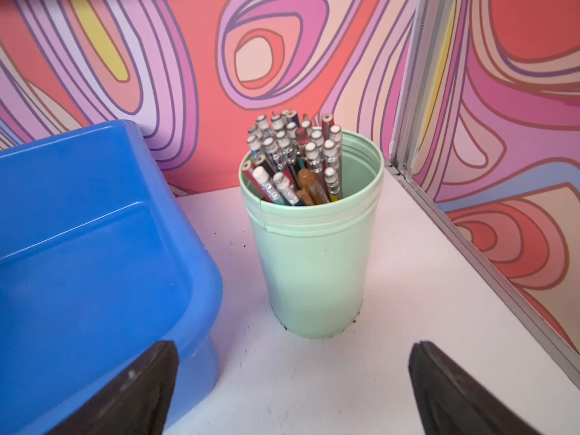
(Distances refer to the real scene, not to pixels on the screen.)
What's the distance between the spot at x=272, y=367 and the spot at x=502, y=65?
40 cm
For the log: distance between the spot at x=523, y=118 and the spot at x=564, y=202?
9 cm
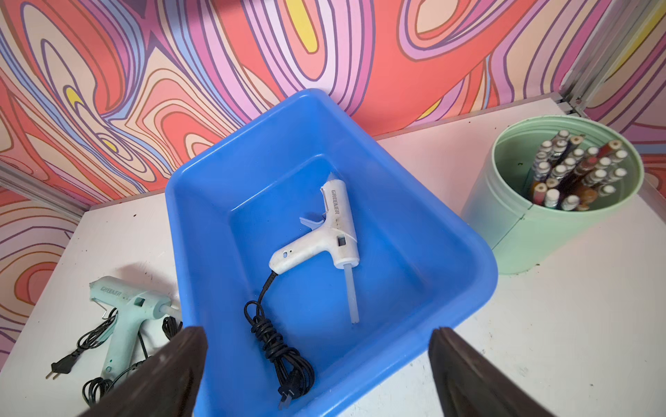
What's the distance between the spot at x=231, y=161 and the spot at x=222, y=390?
33 cm
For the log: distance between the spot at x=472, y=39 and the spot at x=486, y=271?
37 cm
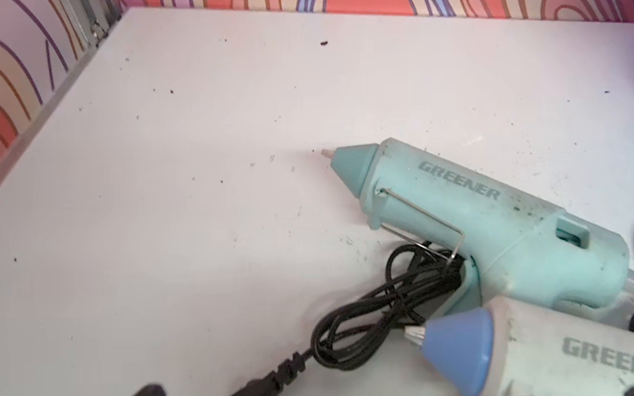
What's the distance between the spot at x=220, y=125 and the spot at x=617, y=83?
32 cm
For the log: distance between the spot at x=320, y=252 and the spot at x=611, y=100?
26 cm
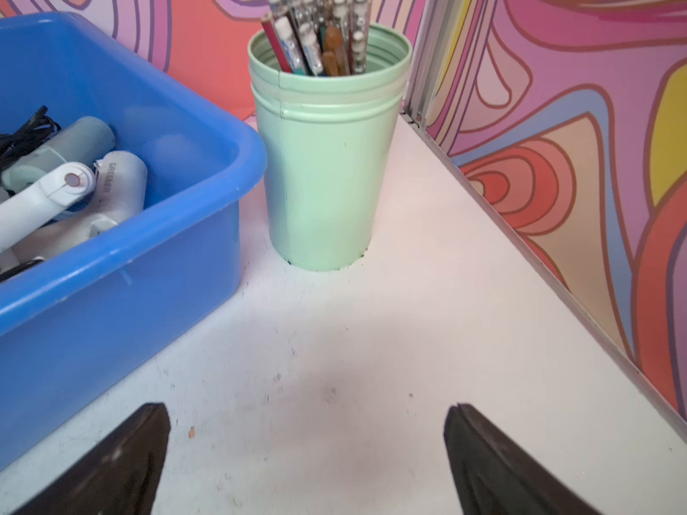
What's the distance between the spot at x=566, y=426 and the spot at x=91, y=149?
49 cm
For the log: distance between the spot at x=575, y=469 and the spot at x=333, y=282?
20 cm
